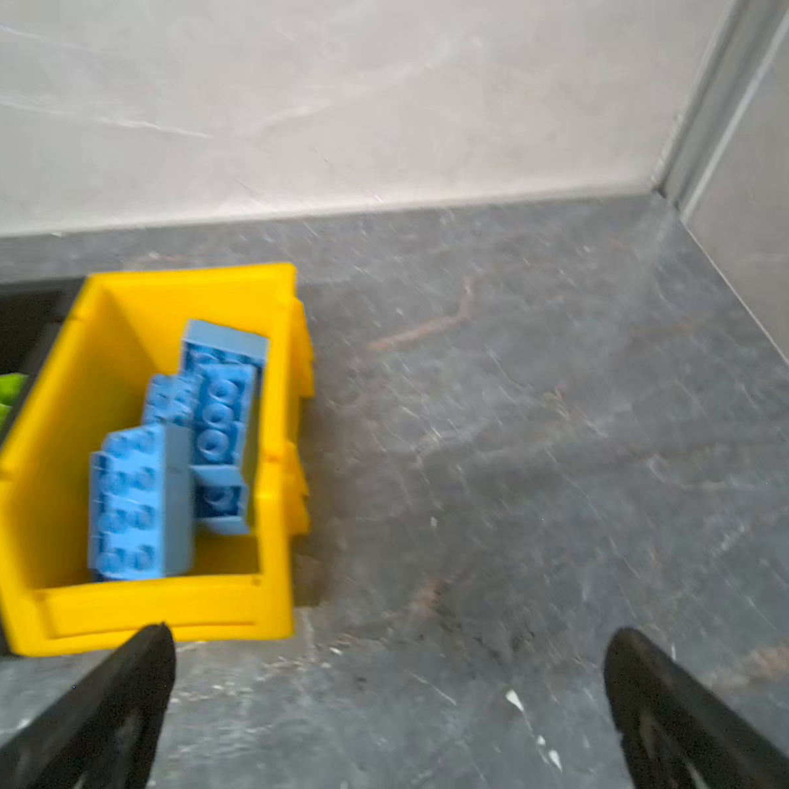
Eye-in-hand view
Lining my fingers up with the blue brick at x=140, y=480 takes a sideways move of 112 mm left.
The gripper's remaining advance to be level with the blue brick at x=140, y=480 is 101 mm.
